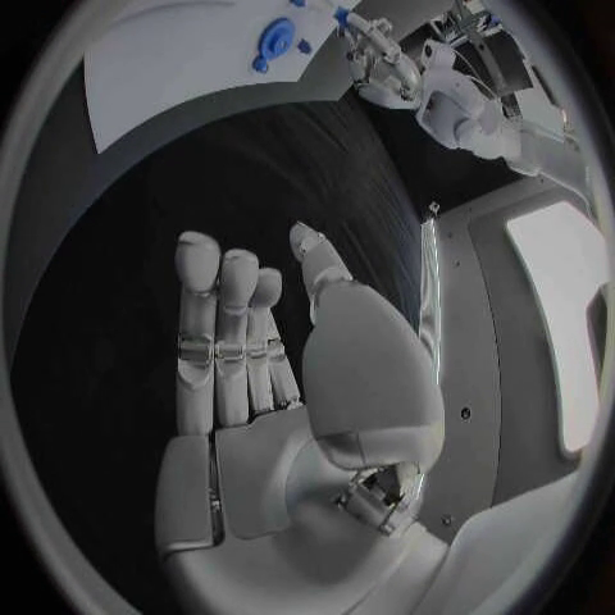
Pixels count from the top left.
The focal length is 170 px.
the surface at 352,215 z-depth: 115cm
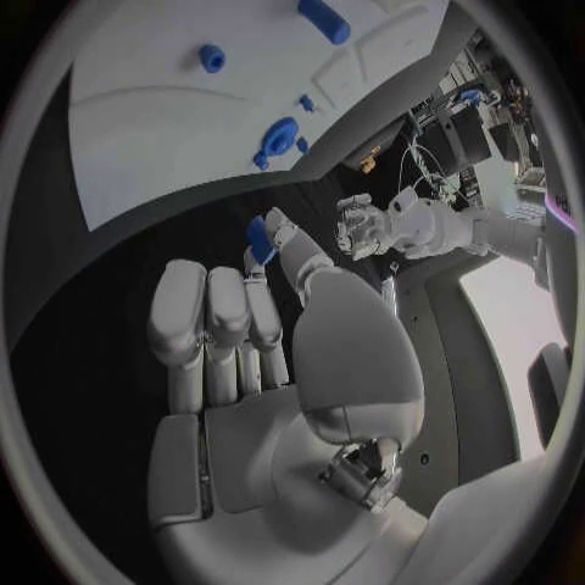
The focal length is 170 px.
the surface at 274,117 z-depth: 17cm
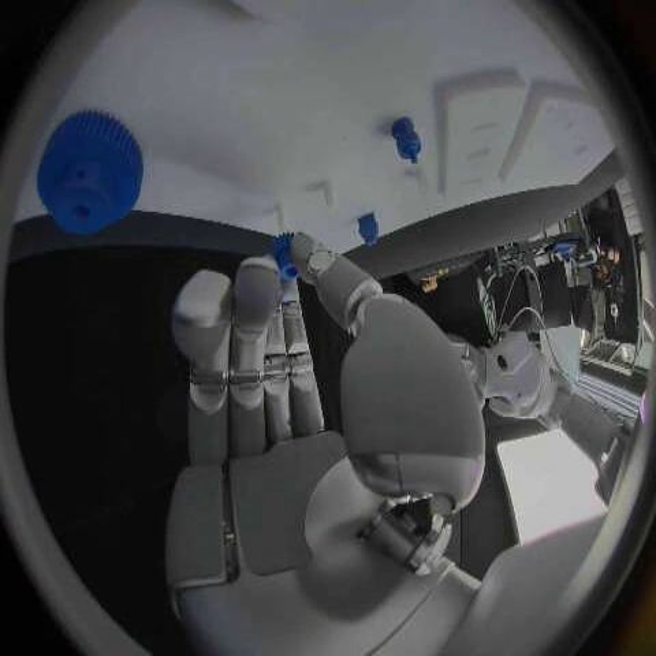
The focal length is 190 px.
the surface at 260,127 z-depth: 7cm
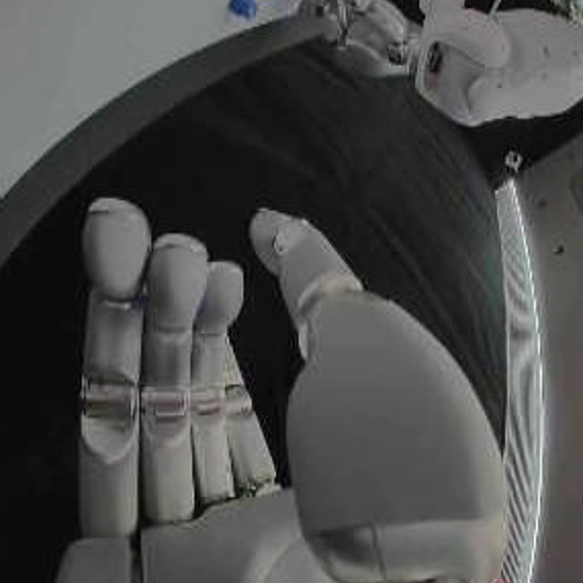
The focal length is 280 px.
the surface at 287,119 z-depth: 98cm
